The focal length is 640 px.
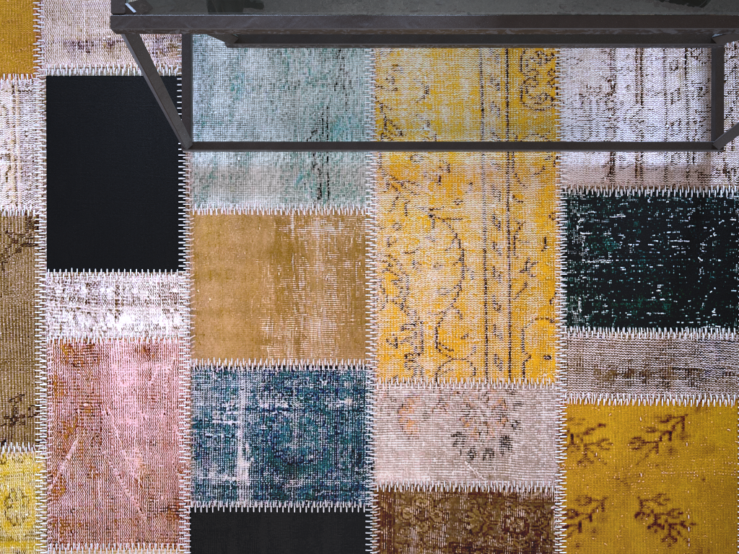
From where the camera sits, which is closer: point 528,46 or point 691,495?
point 528,46

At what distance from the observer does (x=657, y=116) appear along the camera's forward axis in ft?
3.34

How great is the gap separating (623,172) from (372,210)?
1.33 ft

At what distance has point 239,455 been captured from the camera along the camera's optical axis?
1022mm

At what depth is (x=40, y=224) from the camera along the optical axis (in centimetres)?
102

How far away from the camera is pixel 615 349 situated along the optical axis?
3.35ft

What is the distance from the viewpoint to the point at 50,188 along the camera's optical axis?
1018mm

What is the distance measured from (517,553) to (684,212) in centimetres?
61

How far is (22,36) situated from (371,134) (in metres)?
0.58

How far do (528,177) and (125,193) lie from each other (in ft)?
2.11

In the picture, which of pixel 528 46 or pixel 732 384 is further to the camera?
pixel 732 384

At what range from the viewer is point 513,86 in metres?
1.02

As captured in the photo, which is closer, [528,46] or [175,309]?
[528,46]

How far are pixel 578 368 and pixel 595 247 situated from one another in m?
0.20

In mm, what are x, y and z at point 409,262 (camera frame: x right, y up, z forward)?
(64, 30, 1019)

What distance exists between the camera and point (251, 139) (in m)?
1.02

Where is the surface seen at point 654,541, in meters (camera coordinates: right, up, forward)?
(0.46, -0.42, 1.02)

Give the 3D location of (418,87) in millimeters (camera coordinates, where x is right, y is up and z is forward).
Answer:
(77, 308, 1018)

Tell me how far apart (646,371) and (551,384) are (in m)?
0.15

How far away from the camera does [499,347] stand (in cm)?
102

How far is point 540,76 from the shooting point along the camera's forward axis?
1.02 m
